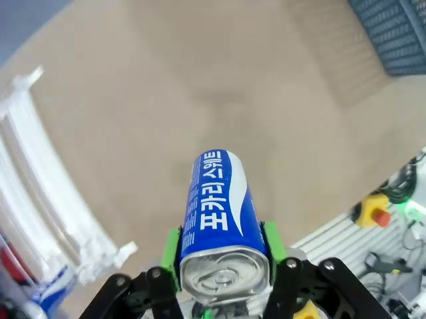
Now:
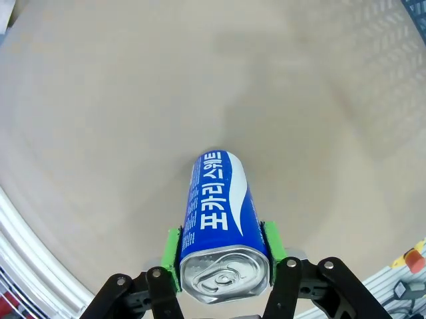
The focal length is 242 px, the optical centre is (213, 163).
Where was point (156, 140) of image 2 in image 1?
[207, 76]
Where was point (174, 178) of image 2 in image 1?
[214, 103]
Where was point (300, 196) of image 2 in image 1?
[295, 125]
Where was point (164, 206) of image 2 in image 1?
[203, 124]
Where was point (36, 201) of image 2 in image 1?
[78, 123]
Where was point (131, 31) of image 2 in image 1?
[200, 10]
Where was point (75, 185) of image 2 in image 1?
[129, 106]
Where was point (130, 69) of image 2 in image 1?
[196, 31]
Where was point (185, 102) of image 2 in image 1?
[229, 55]
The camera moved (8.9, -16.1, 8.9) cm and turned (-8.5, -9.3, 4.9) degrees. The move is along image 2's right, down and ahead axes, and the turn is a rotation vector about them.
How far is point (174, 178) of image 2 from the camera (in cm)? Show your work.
Match in image 1: (214, 103)
Lens distortion: small
Corrected for the turn = (214, 103) rotated by (8.5, 9.3, -4.9) degrees = (248, 60)
Disparity in y = 60 - 178 = -118 px
Pixels from centre = 60 - 163 = -103 px
Depth = (focal length * move down - pixels from centre * move ahead) / disparity = (242 * (-16.1) - (-103) * 8.9) / (-118) = (-3896.2 - (-916.7)) / (-118) = -2979.5 / (-118) = 25.2 cm
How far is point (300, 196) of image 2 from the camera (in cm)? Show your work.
Match in image 1: (295, 125)
Lens distortion: too large to triangulate
Estimated depth ≈ 24.0 cm
